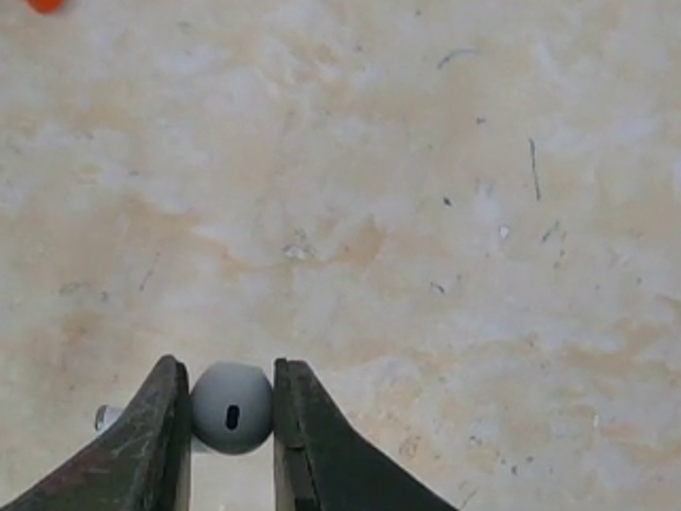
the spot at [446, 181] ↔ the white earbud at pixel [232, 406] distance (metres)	0.210
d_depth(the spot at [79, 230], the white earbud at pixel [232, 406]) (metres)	0.163
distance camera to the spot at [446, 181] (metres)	0.333
